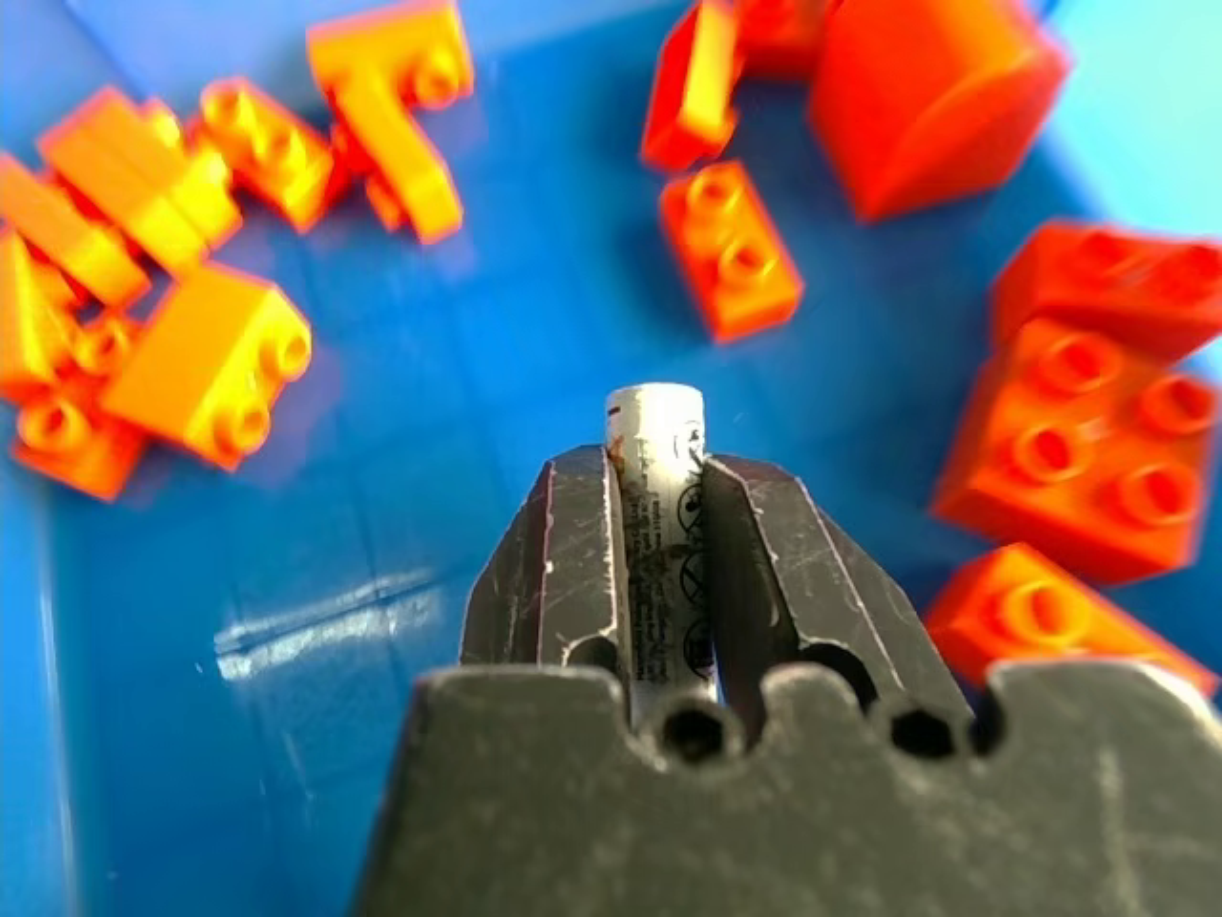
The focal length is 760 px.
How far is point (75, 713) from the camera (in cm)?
13.4
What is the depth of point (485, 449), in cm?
15.0
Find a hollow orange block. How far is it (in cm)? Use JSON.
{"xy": [936, 90], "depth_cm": 13.3}
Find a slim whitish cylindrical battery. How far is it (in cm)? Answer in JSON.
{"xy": [655, 421], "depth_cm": 9.5}
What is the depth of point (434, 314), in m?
0.161
